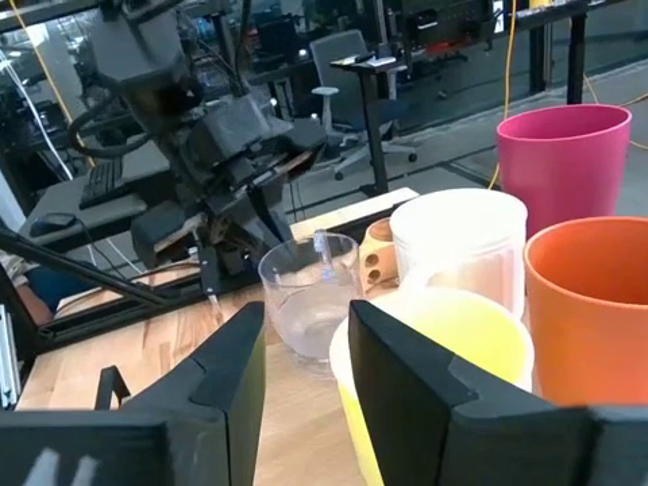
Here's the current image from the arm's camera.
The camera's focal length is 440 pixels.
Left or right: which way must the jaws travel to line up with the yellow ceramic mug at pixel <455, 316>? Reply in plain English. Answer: Aligning the TCP with the yellow ceramic mug at pixel <455, 316> requires a shift to the right.
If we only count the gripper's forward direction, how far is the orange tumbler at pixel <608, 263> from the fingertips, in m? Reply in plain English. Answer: Looking down the gripper's axis, the fingertips are behind the orange tumbler at pixel <608, 263> by 0.116 m.
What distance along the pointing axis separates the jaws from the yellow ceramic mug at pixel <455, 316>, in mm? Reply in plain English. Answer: In the gripper's forward direction, the gap from the tips to the yellow ceramic mug at pixel <455, 316> measures 96 mm.
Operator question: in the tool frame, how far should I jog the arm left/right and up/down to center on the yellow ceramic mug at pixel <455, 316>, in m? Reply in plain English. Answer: To center the yellow ceramic mug at pixel <455, 316> on the tool axis, the gripper moves 0.082 m to the right and 0.056 m down.
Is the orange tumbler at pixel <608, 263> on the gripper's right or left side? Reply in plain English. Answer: In the photo, the orange tumbler at pixel <608, 263> is found to the right of the gripper.
